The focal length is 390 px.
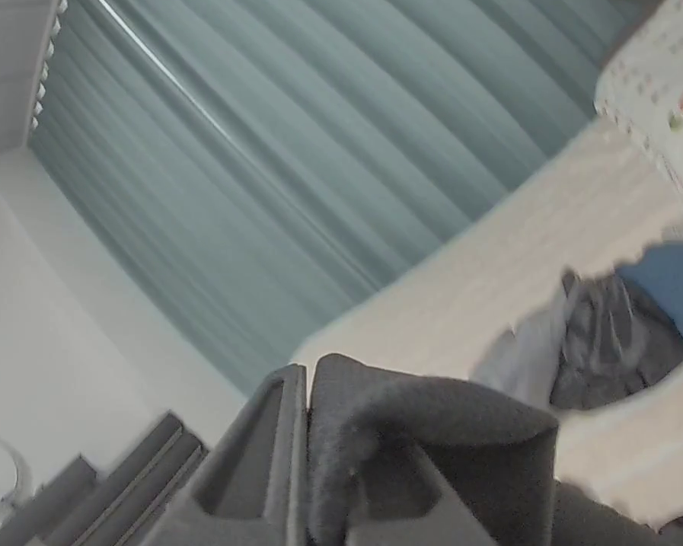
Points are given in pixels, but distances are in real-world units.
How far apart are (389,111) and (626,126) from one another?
926 mm

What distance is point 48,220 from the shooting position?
98.50 inches

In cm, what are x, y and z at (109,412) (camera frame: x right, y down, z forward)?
(-161.3, 107.8, 257.3)

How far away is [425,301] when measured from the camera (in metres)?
1.149

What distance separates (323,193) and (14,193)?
8.102 feet

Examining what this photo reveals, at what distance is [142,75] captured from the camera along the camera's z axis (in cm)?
177.8

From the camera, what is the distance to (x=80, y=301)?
2.478 metres

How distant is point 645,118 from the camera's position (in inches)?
23.49

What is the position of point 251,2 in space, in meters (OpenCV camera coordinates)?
(-0.378, -1.137, 1.383)

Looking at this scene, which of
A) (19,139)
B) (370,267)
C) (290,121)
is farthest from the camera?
(19,139)

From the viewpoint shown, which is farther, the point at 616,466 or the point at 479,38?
the point at 479,38

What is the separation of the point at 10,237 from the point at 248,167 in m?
2.235

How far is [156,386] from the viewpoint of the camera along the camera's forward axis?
8.600 feet

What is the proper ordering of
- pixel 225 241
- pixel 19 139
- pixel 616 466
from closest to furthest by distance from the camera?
1. pixel 616 466
2. pixel 225 241
3. pixel 19 139

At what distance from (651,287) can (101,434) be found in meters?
3.102

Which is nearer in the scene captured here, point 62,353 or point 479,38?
point 479,38

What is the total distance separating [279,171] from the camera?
1.814m

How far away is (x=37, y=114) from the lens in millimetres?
2334

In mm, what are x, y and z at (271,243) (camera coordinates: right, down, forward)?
(-371, -151, 2081)

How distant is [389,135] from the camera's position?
1.532m

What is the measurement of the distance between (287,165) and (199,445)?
2041mm

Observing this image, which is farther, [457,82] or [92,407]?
[92,407]

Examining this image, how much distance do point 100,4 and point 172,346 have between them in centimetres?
237.0
